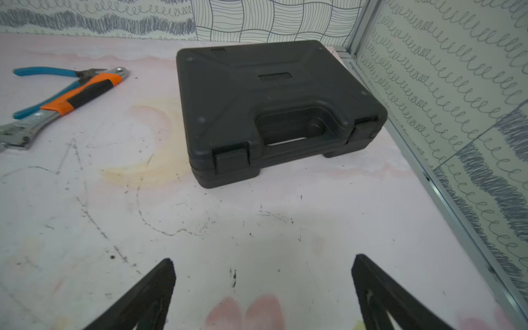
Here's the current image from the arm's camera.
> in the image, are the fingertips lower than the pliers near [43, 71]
Yes.
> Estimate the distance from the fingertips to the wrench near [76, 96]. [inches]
13.1 inches.
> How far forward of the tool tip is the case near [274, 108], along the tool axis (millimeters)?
143 millimeters.
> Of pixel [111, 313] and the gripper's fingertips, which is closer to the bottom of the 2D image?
Pixel [111, 313].
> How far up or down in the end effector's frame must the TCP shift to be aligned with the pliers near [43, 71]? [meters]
Up 0.077 meters.
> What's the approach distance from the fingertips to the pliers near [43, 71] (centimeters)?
25.6 centimeters.
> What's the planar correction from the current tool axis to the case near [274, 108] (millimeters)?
Right 12 millimeters and up 46 millimeters.
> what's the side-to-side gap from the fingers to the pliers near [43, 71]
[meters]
Left 0.350 meters.
